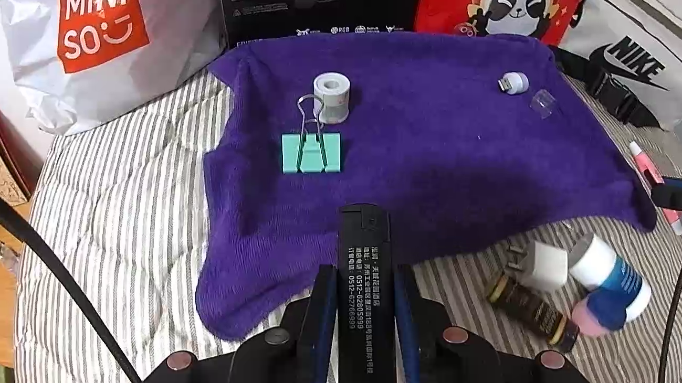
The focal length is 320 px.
Pushing the purple towel near (421, 142) to the black lighter moves it, in depth from the camera, closer
Horizontally in the image, the dark tube is, relative to the purple towel near (421, 142), to the right.
In the image, the dark tube is, relative to the tape roll, on the right.
